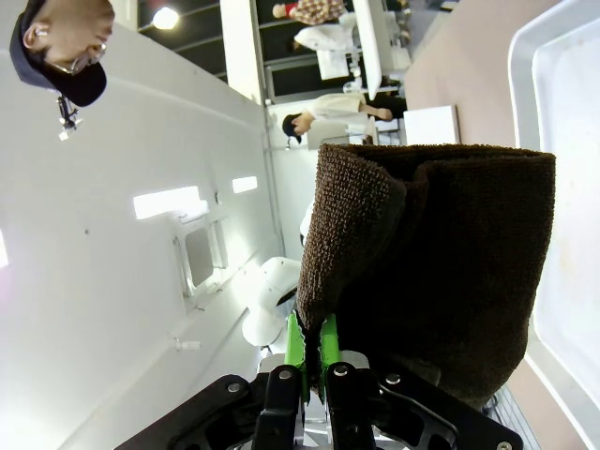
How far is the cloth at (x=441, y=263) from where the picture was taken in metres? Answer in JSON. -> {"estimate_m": 0.13}
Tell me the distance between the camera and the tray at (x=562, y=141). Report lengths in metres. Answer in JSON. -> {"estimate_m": 0.25}
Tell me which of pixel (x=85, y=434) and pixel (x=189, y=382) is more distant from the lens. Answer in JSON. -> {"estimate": "pixel (x=189, y=382)"}
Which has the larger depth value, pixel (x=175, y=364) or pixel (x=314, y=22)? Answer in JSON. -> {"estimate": "pixel (x=314, y=22)"}
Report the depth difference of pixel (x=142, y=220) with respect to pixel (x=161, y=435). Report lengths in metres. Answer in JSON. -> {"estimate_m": 2.38}
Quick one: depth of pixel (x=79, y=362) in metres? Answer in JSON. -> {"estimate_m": 1.63}
